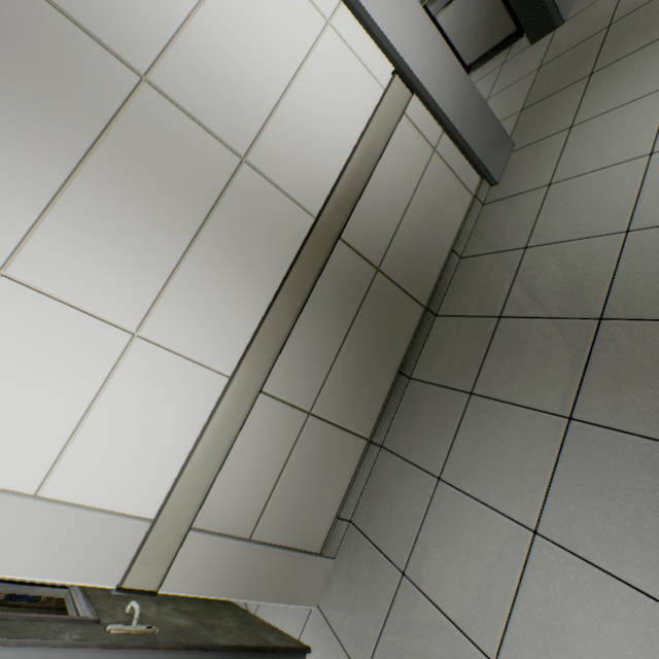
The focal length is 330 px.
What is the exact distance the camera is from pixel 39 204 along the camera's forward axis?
1.29 metres

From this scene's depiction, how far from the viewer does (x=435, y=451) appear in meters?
1.88

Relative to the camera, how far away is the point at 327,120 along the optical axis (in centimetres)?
190

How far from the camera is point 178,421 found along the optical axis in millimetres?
1583

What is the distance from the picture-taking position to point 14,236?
4.13 ft

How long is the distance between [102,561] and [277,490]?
0.82 m

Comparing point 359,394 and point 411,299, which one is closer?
point 359,394

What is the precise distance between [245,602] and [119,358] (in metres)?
2.22

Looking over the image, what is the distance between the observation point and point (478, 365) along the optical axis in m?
1.94

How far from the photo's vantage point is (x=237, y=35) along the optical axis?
1.63 metres

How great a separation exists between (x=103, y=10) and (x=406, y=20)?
65.9 inches

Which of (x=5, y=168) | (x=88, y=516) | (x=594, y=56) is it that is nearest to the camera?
(x=5, y=168)

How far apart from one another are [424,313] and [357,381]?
719 millimetres

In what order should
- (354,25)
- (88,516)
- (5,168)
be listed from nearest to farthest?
(5,168), (88,516), (354,25)

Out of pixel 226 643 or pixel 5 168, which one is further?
pixel 226 643

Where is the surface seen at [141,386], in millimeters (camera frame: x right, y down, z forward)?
(-854, 260, 1497)

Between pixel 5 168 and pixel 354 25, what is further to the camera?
pixel 354 25

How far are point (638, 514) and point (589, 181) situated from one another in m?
1.78

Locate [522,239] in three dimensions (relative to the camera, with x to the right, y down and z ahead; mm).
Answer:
(1250, -583, 2133)

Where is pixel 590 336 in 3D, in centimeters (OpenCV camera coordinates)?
(123, 3, 155)

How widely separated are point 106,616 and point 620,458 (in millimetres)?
2436

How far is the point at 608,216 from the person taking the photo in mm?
1765

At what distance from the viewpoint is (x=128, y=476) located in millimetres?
1488
